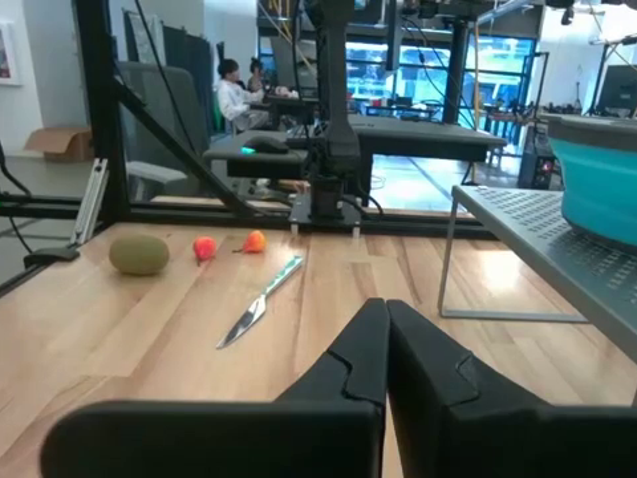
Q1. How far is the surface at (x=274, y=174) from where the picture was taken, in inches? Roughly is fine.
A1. I'd estimate 44 in.

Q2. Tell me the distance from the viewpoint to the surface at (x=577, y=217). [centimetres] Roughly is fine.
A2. Roughly 28 cm from the viewpoint.

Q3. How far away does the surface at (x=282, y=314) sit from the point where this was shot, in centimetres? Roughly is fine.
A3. The surface at (x=282, y=314) sits about 49 cm away.

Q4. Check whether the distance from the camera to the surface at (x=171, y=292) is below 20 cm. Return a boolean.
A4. False

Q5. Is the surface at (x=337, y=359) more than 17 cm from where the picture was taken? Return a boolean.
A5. False

